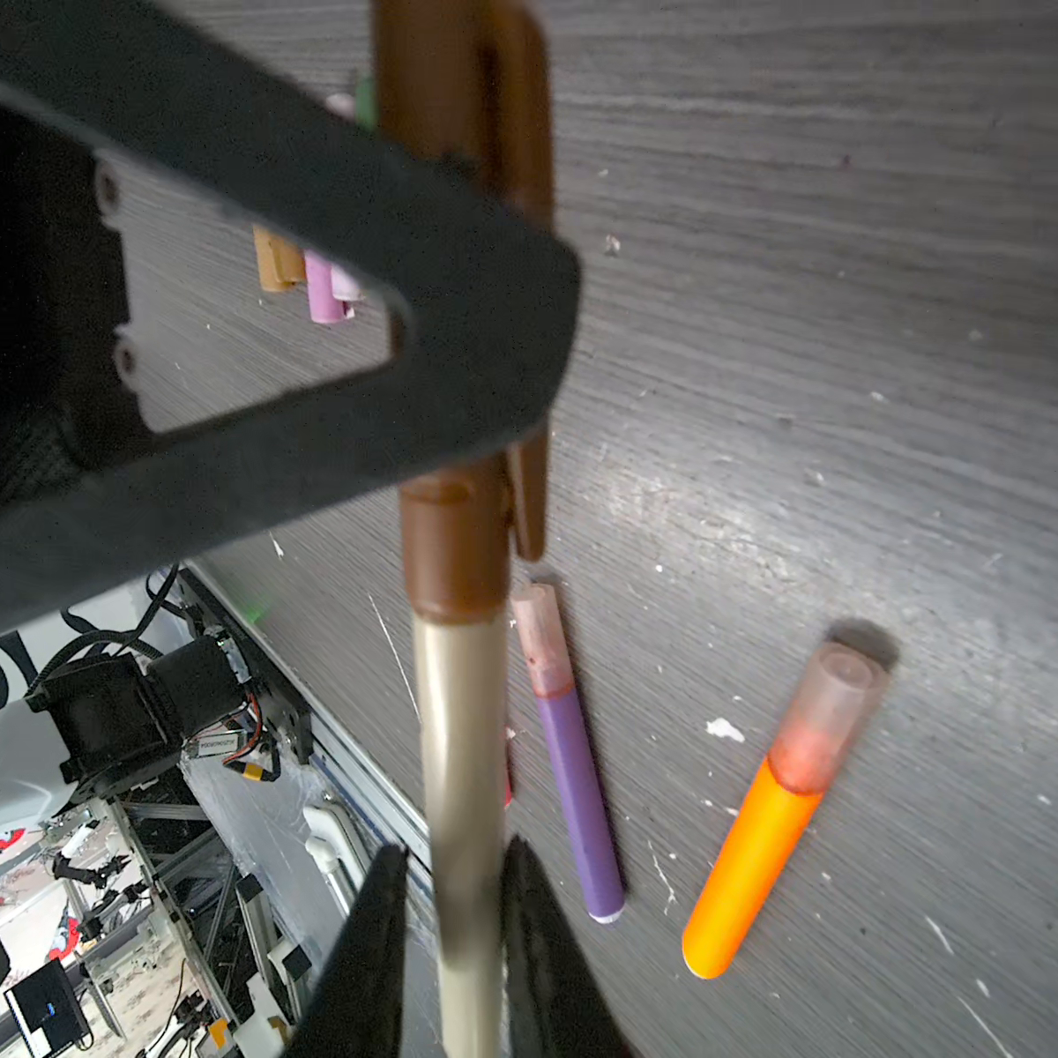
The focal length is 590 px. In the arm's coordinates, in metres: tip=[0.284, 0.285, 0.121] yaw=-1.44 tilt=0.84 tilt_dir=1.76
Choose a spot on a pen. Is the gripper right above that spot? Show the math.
Pen: pixel (845, 681)
Going straight down, the gripper lands at: (747, 597)
Gap right in the picture ≈ 0.028 m
Gap up in the picture ≈ -0.003 m
Picture right, in the arm's axes = (cos(yaw), sin(yaw)) = (cos(-1.44), sin(-1.44)) = (0.130, -0.991)
Picture up, in the arm's axes = (-sin(yaw), cos(yaw)) = (0.991, 0.130)
Move = gap right * picture right + gap up * picture up = 0.028 * (0.130, -0.991) + (-0.003) * (0.991, 0.130) = (0.001, -0.028) m
Target = tip + move = (0.284, 0.285) + (0.001, -0.028) = (0.285, 0.257) m
Length of the move = sqrt(0.001^2 + (-0.028)^2) = 0.028 m
Lined up (within 0.02 m)? 0.028 >= 0.02, so no
